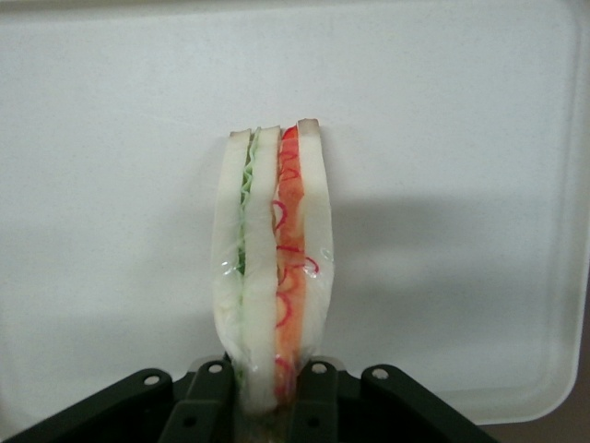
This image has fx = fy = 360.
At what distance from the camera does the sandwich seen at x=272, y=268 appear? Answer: Around 131 mm
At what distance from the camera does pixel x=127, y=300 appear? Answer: Around 220 mm
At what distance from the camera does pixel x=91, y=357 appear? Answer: Around 228 mm
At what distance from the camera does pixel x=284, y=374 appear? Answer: Around 113 mm
